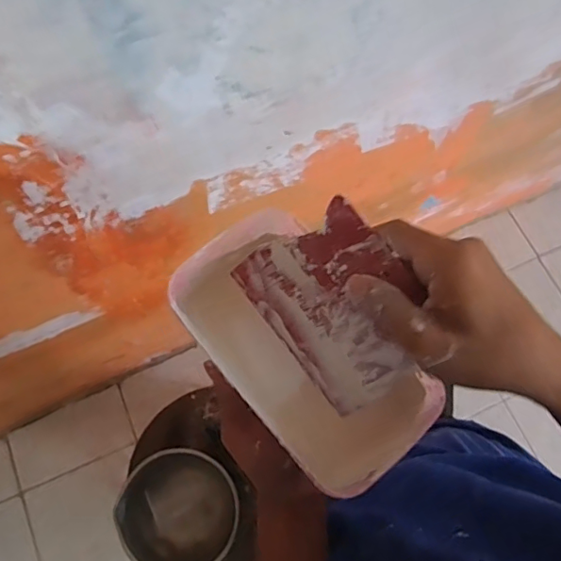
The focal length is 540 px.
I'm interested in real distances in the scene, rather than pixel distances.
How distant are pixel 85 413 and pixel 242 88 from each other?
109.1 centimetres

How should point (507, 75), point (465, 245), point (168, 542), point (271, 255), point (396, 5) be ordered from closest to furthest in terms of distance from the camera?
point (465, 245) → point (271, 255) → point (396, 5) → point (507, 75) → point (168, 542)

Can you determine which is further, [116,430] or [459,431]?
[116,430]

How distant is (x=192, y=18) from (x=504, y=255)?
1313 mm

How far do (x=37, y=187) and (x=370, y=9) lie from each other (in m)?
0.391

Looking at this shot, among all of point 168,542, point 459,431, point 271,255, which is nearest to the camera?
point 271,255

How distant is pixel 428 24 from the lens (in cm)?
60.0

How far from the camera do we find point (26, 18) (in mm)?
389

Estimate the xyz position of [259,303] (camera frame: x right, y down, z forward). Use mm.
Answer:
(-14, 15, 371)

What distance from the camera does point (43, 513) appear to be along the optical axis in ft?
4.382

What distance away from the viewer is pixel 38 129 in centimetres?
49.5

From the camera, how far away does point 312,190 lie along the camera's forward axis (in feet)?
3.152

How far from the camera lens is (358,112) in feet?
2.360

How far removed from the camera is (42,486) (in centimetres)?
135.5

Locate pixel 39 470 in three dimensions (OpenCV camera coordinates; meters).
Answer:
(-0.603, 0.475, 1.363)

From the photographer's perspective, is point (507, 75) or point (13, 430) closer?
point (507, 75)

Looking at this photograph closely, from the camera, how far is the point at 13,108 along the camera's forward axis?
0.458 metres

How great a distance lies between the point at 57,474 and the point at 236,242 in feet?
3.982

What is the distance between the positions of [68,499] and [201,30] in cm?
124.5

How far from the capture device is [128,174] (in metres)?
0.618

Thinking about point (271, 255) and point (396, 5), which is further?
point (396, 5)

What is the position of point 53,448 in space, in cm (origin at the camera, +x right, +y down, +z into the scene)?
(-57.2, 42.2, 137.2)

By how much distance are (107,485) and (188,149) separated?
1.055 meters
